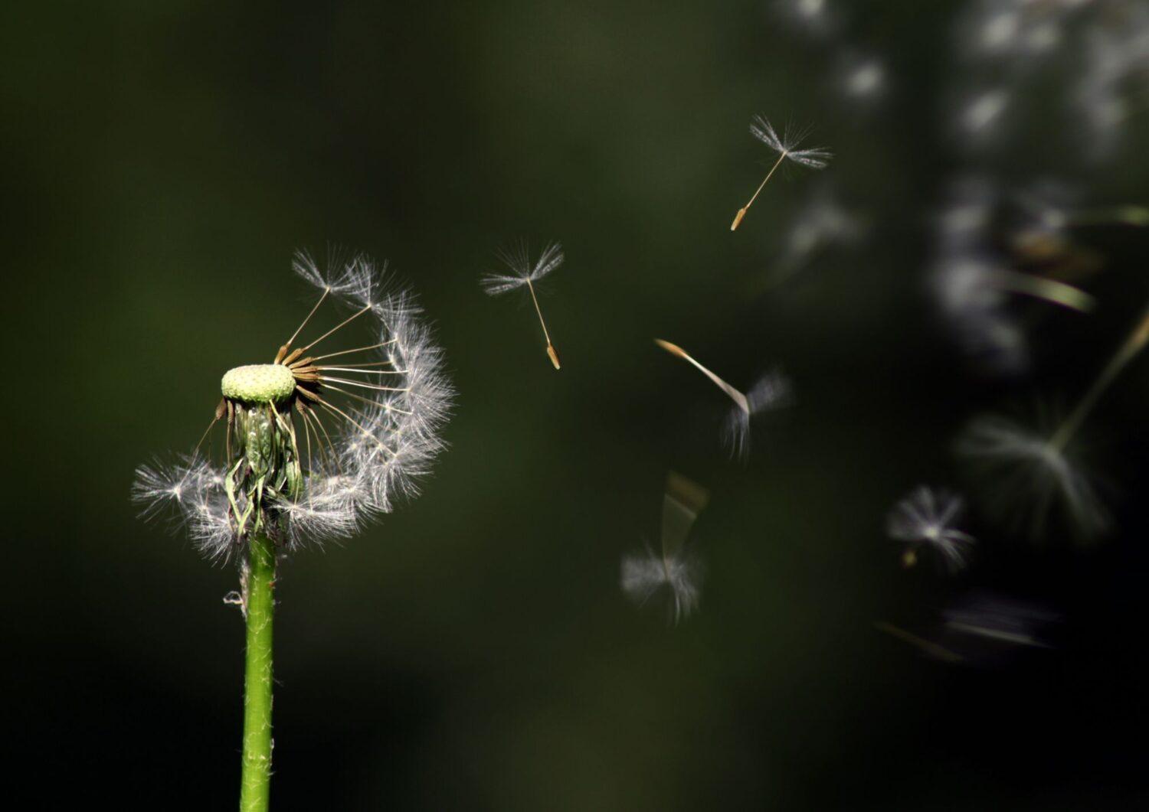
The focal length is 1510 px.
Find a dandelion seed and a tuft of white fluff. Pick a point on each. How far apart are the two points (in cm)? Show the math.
Dandelion seed: at (671, 554), depth: about 16.4 cm
Tuft of white fluff: at (931, 524), depth: about 16.4 cm
Offset in the image plane: about 2.8 cm
Depth offset = 16.4 - 16.4 = 0.0 cm
Straight-line distance = sqrt(offset in the image plane^2 + depth offset^2) = sqrt(2.8^2 + 0.0^2) = 2.8 cm
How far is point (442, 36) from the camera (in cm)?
16.3
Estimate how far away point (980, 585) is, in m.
0.161
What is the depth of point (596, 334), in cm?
16.5
